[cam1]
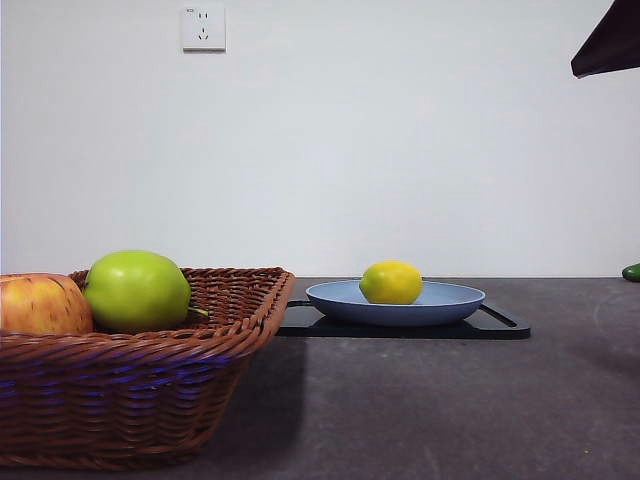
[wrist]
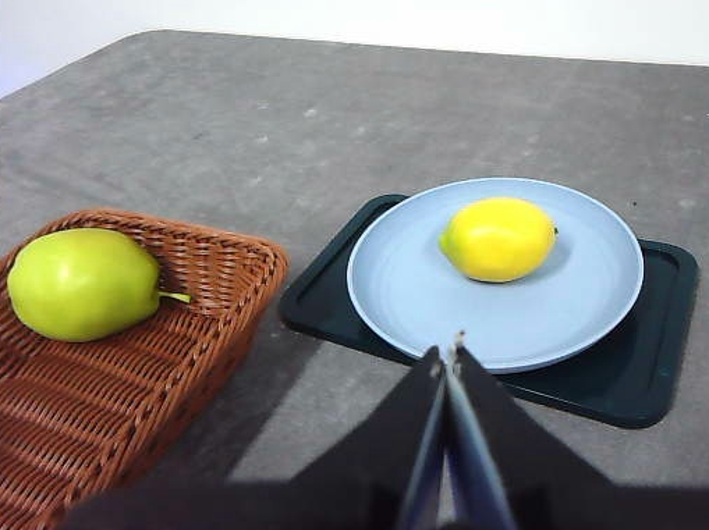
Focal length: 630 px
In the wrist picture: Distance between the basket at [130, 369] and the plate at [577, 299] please Approx. 29.4 centimeters.
